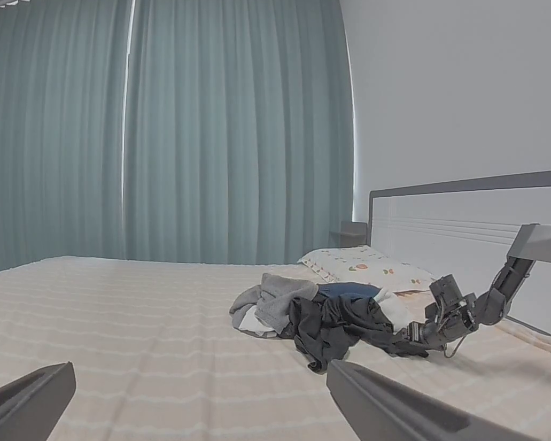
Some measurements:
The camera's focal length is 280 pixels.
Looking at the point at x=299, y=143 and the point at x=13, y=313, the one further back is the point at x=299, y=143.
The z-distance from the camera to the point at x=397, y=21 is 1.33 meters.
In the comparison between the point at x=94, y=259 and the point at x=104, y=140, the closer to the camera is the point at x=94, y=259.
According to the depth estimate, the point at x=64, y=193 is 1.70 meters from the camera.
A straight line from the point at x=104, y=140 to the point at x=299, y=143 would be 1.43 meters long.
